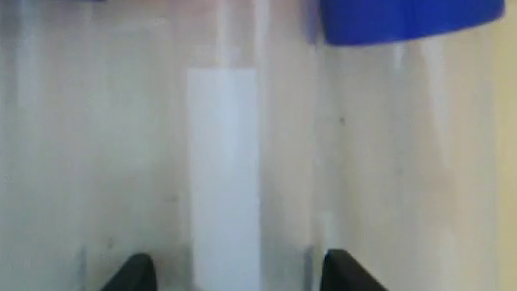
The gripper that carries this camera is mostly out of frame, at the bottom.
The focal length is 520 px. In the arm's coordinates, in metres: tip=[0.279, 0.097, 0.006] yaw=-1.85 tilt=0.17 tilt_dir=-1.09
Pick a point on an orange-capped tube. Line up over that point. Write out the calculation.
Orange-capped tube: at (242, 187)
Spot straight below the gripper: (235, 290)
Gap right in the image ≈ 0.000 m
Gap up in the image ≈ 0.027 m
Image right, in the arm's axes = (cos(yaw), sin(yaw)) = (cos(-1.85), sin(-1.85)) = (-0.276, -0.961)
Image up, in the arm's axes = (-sin(yaw), cos(yaw)) = (0.961, -0.276)
Move = gap right * image right + gap up * image up = 0.000 * (-0.276, -0.961) + 0.027 * (0.961, -0.276) = (0.026, -0.007) m
New position = tip + move = (0.279, 0.097) + (0.026, -0.007) = (0.305, 0.090) m
Length of the move = sqrt(0.026^2 + (-0.007)^2) = 0.027 m
Lined up before the move (within 0.02 m)? 0.027 >= 0.02, so no
